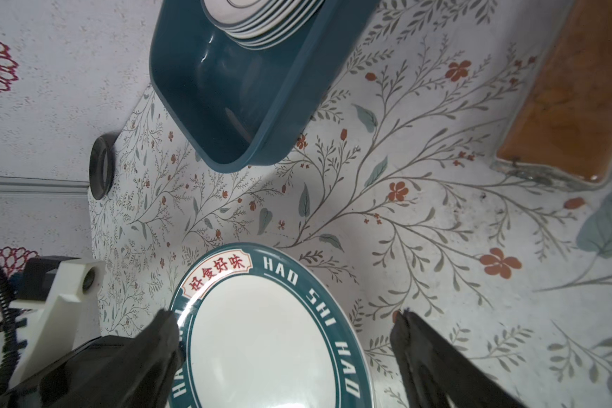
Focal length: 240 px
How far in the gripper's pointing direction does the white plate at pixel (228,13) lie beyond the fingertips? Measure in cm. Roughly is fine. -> 23 cm
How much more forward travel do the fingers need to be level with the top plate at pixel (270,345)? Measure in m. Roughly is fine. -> 0.05 m
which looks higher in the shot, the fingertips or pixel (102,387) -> The fingertips
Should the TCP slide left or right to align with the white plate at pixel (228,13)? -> Left
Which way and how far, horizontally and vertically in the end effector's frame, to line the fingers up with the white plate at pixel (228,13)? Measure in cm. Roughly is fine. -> Left 6 cm, up 13 cm
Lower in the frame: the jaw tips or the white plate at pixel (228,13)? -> The jaw tips
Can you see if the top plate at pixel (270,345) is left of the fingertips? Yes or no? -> Yes
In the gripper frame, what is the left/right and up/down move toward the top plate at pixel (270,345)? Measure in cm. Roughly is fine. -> Left 1 cm, down 10 cm
